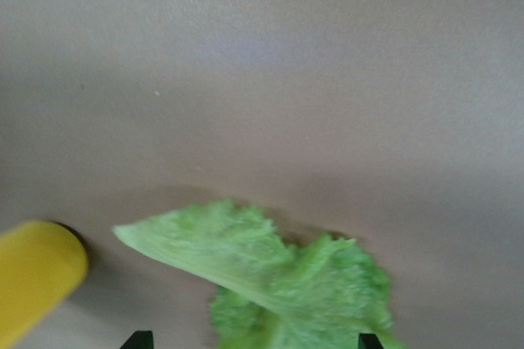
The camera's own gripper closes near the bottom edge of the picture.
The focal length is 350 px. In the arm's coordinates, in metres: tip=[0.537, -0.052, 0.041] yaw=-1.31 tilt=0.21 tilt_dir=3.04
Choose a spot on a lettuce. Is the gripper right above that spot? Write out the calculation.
Lettuce: at (290, 309)
Going straight down, the gripper lands at: (265, 307)
Gap right in the picture ~ 0.013 m
Gap up in the picture ~ 0.004 m
Picture right, in the arm's axes = (cos(yaw), sin(yaw)) = (cos(-1.31), sin(-1.31)) = (0.258, -0.966)
Picture up, in the arm's axes = (-sin(yaw), cos(yaw)) = (0.966, 0.258)
Move = gap right * picture right + gap up * picture up = 0.013 * (0.258, -0.966) + 0.004 * (0.966, 0.258) = (0.007, -0.012) m
New position = tip + move = (0.537, -0.052) + (0.007, -0.012) = (0.544, -0.064) m
Length of the move = sqrt(0.007**2 + (-0.012)**2) = 0.014 m
Lined up (within 0.02 m)? 0.014 < 0.02, so yes
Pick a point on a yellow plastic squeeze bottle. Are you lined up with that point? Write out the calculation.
Yellow plastic squeeze bottle: at (40, 262)
Going straight down, the gripper lands at: (265, 307)
Gap right in the picture ~ -0.113 m
Gap up in the picture ~ 0.031 m
Picture right, in the arm's axes = (cos(yaw), sin(yaw)) = (cos(-1.31), sin(-1.31)) = (0.258, -0.966)
Picture up, in the arm's axes = (-sin(yaw), cos(yaw)) = (0.966, 0.258)
Move = gap right * picture right + gap up * picture up = -0.113 * (0.258, -0.966) + 0.031 * (0.966, 0.258) = (0.001, 0.117) m
New position = tip + move = (0.537, -0.052) + (0.001, 0.117) = (0.538, 0.065) m
Length of the move = sqrt(0.001**2 + 0.117**2) = 0.117 m
Lined up (within 0.02 m)? 0.117 >= 0.02, so no
